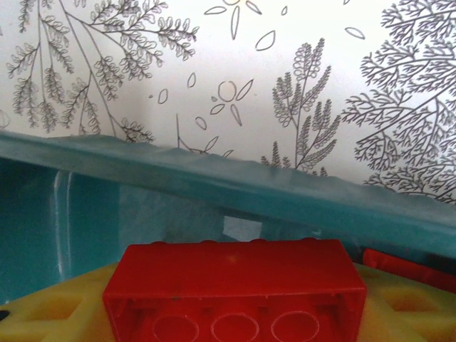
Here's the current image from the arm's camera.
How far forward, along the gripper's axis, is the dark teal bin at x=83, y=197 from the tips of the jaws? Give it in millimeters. about 52 millimeters
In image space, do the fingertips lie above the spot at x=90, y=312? yes
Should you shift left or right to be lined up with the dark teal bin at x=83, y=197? left
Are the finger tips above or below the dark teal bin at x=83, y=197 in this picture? below
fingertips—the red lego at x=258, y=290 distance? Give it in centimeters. about 2.9 centimeters
